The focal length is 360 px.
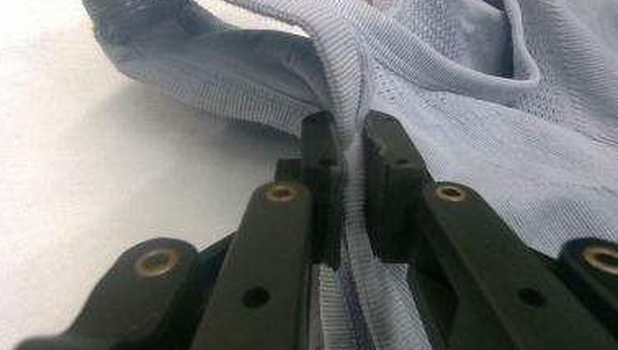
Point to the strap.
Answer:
[347,100]

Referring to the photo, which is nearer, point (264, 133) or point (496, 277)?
point (496, 277)

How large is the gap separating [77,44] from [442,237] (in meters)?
0.152

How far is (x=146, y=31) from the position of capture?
0.119m

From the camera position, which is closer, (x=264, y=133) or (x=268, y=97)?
(x=268, y=97)

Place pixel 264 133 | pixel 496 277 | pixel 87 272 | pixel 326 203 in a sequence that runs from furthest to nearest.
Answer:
pixel 264 133 > pixel 87 272 > pixel 326 203 > pixel 496 277

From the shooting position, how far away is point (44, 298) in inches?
4.19

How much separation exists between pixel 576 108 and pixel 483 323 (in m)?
0.144

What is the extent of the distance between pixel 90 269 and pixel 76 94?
0.066m

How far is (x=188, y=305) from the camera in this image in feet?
0.202

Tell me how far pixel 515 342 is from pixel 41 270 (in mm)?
125

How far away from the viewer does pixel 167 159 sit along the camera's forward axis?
0.132 m

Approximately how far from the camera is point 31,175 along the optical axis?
4.69 inches

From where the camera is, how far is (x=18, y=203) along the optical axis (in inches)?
4.53

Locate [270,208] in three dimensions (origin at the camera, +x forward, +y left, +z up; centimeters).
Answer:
(7.4, 0.8, -0.7)

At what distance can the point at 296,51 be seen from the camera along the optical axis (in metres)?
0.115

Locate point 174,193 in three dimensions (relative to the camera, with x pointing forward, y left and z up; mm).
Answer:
(127, 48, -7)

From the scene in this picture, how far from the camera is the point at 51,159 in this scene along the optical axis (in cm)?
12.3
